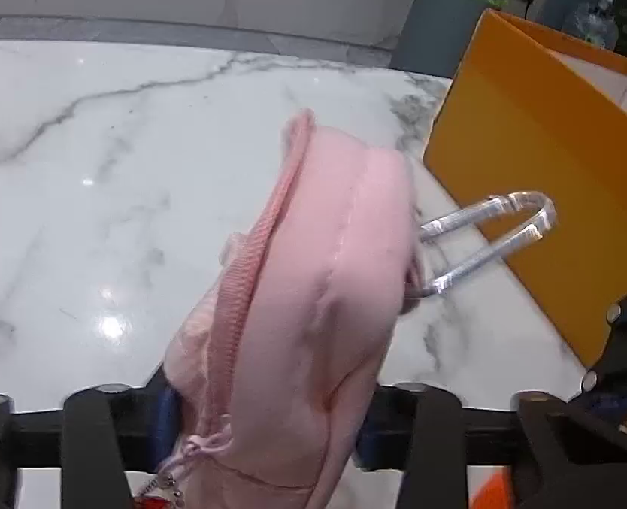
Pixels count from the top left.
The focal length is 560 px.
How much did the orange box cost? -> Can't tell from the photo.
Which has more distance from the camera: the small pink pouch at column 304, row 301 or pixel column 498, row 293? -> Pixel column 498, row 293
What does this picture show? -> A black gripper holds a soft pink zippered pouch above a white marble-patterned surface, with an orange box nearby.
Is pixel column 107, row 28 less than 60 centimetres out from the lens? Yes or no? -> No
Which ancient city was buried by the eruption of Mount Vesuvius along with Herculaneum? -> Pompeii was buried along with Herculaneum in AD 79.
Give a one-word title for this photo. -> Pouch
